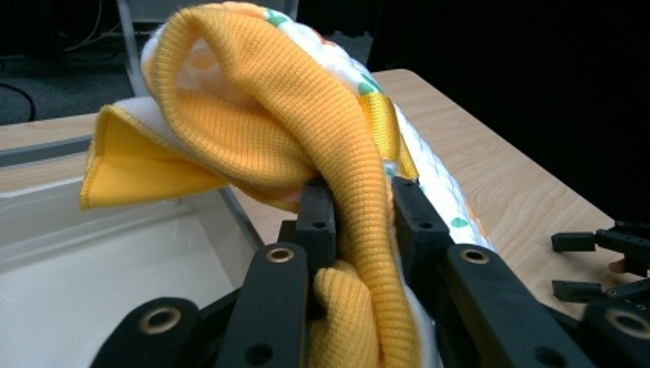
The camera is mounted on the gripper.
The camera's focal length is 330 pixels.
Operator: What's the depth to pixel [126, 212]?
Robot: It's 0.287 m away.
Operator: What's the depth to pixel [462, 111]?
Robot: It's 0.581 m away.
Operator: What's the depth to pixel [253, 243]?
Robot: It's 0.213 m away.
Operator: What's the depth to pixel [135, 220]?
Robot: It's 0.290 m away.
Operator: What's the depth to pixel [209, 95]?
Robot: It's 0.100 m away.
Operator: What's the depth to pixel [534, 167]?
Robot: It's 0.507 m away.
